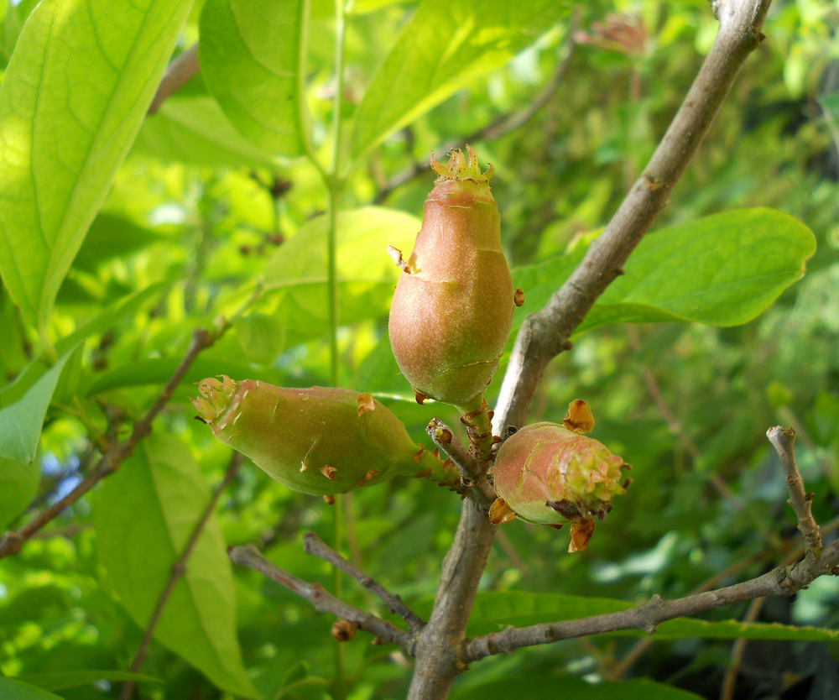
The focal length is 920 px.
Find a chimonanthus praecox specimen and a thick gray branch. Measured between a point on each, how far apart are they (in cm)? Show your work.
Chimonanthus praecox specimen: at (454, 289), depth ~ 12.2 cm
Thick gray branch: at (322, 598), depth ~ 15.5 cm
Difference across the image ~ 5.4 cm
Depth difference = 15.5 - 12.2 = 3.3 cm
Total distance = sqrt(difference across the image**2 + depth difference**2) = sqrt(5.4**2 + 3.3**2) = 6.3 cm
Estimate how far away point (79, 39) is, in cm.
15.0
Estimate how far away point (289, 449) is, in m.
0.124
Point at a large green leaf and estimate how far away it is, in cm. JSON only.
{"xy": [691, 272], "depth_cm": 16.8}
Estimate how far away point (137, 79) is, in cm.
15.2
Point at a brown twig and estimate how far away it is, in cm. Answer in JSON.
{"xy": [178, 572], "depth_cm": 20.4}
